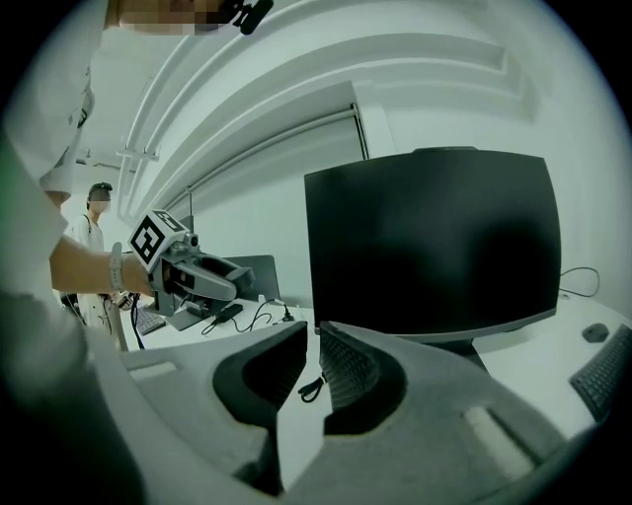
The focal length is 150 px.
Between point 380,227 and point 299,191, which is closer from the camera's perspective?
point 380,227

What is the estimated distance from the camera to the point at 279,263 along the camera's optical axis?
955 millimetres

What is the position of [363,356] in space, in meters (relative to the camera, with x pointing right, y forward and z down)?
(0.024, 0.060, 0.052)

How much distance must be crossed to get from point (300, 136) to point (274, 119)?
0.198 metres

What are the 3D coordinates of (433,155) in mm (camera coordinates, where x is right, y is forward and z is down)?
(200, 184, -155)

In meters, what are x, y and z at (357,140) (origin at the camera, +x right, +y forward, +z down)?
(0.252, 0.709, -0.604)

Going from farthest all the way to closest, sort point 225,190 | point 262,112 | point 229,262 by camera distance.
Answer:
point 225,190 → point 262,112 → point 229,262

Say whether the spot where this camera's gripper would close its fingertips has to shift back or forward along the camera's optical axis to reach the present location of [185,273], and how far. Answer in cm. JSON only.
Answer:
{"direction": "forward", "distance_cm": 5.6}

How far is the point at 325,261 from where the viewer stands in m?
0.267

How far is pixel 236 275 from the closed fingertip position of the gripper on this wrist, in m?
0.151

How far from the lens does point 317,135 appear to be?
0.787m

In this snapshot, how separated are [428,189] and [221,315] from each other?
75.1 cm

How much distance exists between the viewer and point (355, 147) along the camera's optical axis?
28.35 inches

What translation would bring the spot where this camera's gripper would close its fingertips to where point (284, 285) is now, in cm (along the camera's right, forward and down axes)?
(-17.9, 85.1, 19.5)

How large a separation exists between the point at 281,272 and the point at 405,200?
0.859 m

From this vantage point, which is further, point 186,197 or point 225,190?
point 186,197

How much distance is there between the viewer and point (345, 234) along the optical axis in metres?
0.251

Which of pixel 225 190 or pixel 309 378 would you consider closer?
pixel 309 378

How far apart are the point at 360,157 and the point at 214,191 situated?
1235mm

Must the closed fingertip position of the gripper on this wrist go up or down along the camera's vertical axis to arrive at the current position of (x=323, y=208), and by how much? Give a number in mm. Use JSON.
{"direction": "up", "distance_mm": 126}

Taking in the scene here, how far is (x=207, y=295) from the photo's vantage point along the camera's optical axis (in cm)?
17.2

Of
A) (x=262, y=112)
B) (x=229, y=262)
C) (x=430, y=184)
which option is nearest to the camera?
(x=430, y=184)

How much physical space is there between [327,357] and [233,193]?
127.3 centimetres

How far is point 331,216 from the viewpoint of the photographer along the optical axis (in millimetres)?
261

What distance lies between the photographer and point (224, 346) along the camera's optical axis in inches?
2.28

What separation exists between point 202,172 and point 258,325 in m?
1.431

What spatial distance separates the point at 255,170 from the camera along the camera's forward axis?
0.968 meters
